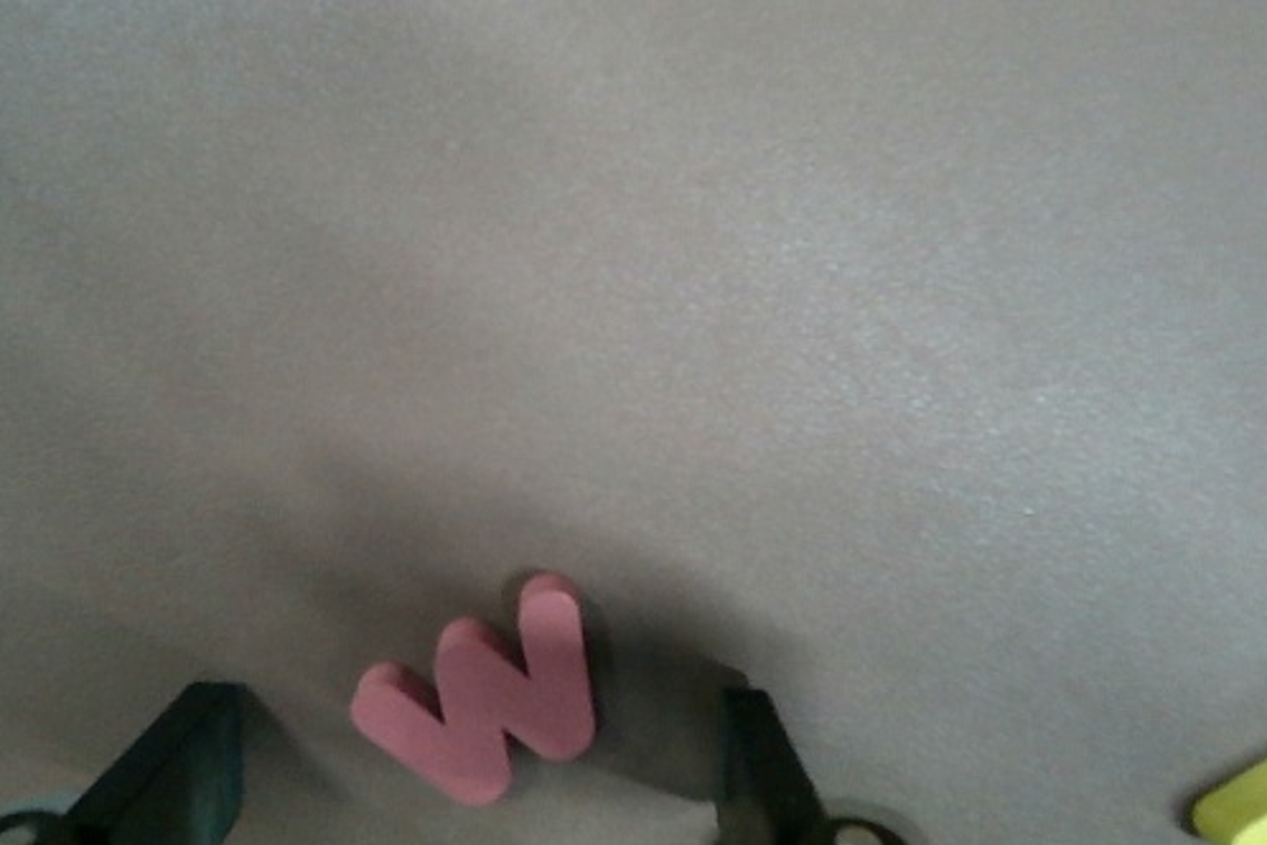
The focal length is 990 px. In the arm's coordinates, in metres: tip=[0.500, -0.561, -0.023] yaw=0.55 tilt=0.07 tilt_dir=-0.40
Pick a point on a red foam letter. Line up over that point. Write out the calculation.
Red foam letter: at (484, 701)
Where the gripper would land: (477, 750)
Gap right in the picture ~ 0.002 m
Gap up in the picture ~ 0.018 m
Picture right, in the arm's axes = (cos(yaw), sin(yaw)) = (cos(0.55), sin(0.55)) = (0.853, 0.523)
Picture up, in the arm's axes = (-sin(yaw), cos(yaw)) = (-0.523, 0.853)
Move = gap right * picture right + gap up * picture up = 0.002 * (0.853, 0.523) + 0.018 * (-0.523, 0.853) = (-0.008, 0.016) m
Goal = tip + move = (0.500, -0.561) + (-0.008, 0.016) = (0.492, -0.545) m
Distance to move = sqrt((-0.008)**2 + 0.016**2) = 0.018 m
Already lined up (within 0.02 m)? 0.018 < 0.02, so yes
